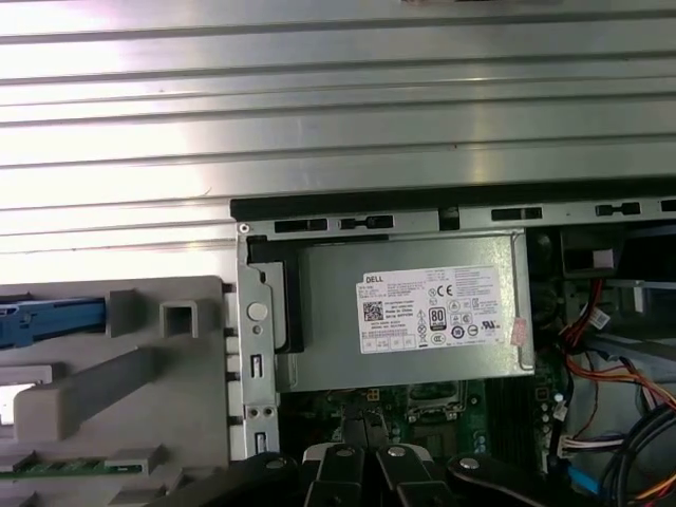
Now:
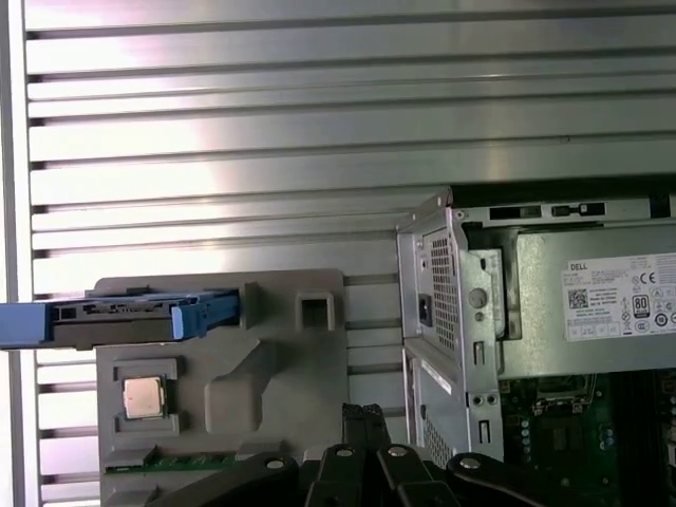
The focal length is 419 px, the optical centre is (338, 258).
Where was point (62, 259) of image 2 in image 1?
out of view
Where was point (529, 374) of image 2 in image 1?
[326, 386]
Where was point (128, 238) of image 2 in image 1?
[11, 245]
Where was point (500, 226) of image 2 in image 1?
[285, 239]
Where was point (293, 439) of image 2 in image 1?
[170, 445]
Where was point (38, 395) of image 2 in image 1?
out of view
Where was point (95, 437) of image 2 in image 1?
out of view
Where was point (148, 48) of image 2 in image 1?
[31, 57]
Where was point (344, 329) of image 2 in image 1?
[223, 335]
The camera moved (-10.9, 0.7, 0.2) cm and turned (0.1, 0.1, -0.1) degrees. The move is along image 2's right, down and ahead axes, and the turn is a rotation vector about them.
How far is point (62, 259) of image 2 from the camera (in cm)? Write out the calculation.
In image 1: out of view, so can't triangulate
Estimated depth ≈ 37.0 cm
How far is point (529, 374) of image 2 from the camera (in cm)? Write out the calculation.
In image 1: (326, 386)
Lens distortion: small
With the camera's turn undone = (326, 386) rotated by (-0.1, -0.1, 0.1) degrees = (325, 387)
Disparity in x = 325 - 529 = -204 px
Pixels from centre = 325 - 338 = -13 px
Depth = (focal length · move right - pixels from centre · move ahead) / disparity = (419 · (-10.9) - (-13) · 0.2) / (-204) = (-4567.1 - (-2.6)) / (-204) = -4564.5 / (-204) = 22.4 cm
